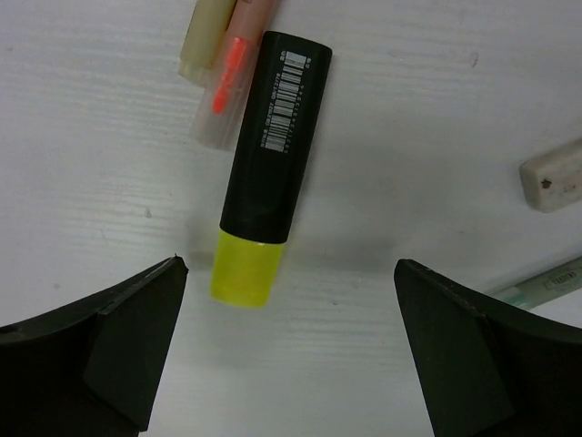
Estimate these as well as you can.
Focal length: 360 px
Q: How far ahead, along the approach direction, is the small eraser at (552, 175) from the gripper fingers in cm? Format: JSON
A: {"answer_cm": 1.7}
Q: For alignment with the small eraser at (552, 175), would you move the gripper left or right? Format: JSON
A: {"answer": "right"}
